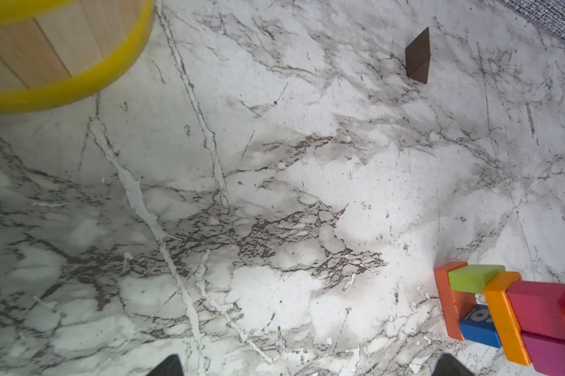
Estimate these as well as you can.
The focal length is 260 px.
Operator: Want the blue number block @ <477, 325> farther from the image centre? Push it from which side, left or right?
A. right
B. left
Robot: B.
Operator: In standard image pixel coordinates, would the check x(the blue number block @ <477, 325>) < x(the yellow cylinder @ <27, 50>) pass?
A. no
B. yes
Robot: A.
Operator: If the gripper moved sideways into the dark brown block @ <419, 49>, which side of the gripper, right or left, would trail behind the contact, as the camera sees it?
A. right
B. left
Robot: B.
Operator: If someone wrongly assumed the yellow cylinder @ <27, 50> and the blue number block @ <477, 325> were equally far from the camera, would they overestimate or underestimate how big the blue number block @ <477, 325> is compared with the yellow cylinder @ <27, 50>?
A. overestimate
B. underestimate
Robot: B.
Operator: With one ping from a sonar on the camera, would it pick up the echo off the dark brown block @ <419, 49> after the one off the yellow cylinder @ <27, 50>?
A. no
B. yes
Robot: B.
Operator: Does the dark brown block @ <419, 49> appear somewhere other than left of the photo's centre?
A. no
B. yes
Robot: B.
